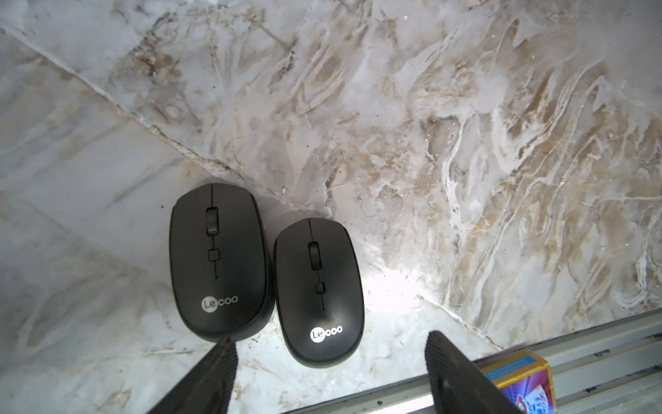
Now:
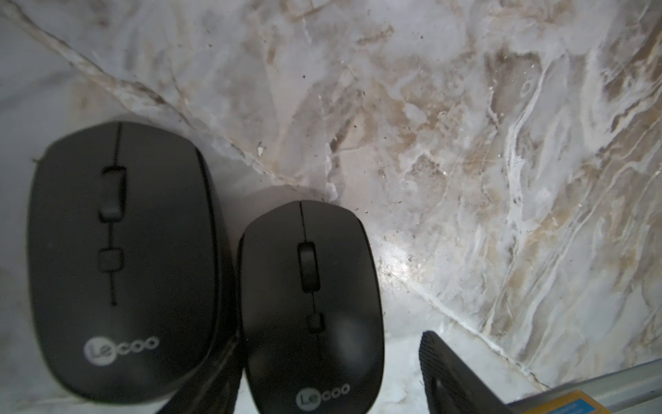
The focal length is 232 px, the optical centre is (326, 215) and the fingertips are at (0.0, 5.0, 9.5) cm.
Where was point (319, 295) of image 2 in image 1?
[321, 272]
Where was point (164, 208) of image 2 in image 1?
[237, 227]
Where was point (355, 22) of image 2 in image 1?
[335, 112]
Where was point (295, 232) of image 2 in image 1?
[306, 236]
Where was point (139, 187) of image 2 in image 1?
[225, 217]
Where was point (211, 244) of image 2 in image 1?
[261, 246]
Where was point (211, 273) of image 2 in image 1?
[262, 262]
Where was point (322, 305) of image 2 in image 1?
[323, 277]
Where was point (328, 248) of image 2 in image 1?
[326, 246]
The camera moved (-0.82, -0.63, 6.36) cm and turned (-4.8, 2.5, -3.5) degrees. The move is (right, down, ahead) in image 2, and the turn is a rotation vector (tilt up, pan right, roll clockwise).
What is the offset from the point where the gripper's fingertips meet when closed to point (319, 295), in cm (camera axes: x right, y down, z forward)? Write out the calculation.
Match in image 1: (321, 272)
Lens distortion: small
With the camera's turn undone = (321, 272) rotated by (4.8, -2.5, 3.5) degrees = (308, 251)
Shift in y = 251 - 295 = -44 px
Pixels from centre = 251 - 215 = 36 px
Depth = (focal length * move down - pixels from centre * move ahead) / shift = (232 * (-0.63) - 36 * 6.36) / (-44) = (-146.16 - 228.96) / (-44) = -375.12 / (-44) = 8.5 cm
Right of the camera ≈ -0.3 cm
Down from the camera ≈ 2.7 cm
From the fingertips = (right, down, depth) - fingertips = (-0.3, 2.7, 8.5) - (0.0, 5.0, 9.5) = (-0.3, -2.3, -1.0) cm
Would the fingertips close on that exact spot? no
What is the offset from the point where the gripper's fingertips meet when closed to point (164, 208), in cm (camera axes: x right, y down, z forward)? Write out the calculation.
Match in image 1: (237, 227)
Lens distortion: small
With the camera's turn undone = (237, 227) rotated by (4.8, -2.5, 3.5) degrees = (225, 202)
Shift in x = 225 - 164 = 61 px
Pixels from centre = 225 - 326 = -101 px
Depth = (focal length * move right - pixels from centre * move ahead) / shift = (232 * (-0.82) - (-101) * 6.36) / 61 = (-190.24 - (-642.36)) / 61 = 452.12 / 61 = 7.4 cm
Right of the camera = (x - centre x) * depth / focal length = (164 - 326) * 7.4 / 232 = -5.2 cm
Down from the camera = (y - centre y) * depth / focal length = (208 - 215) * 7.4 / 232 = -0.2 cm
From the fingertips = (right, down, depth) - fingertips = (-5.2, -0.2, 7.4) - (0.0, 5.0, 9.5) = (-5.2, -5.2, -2.1) cm
Would the fingertips close on that exact spot? no
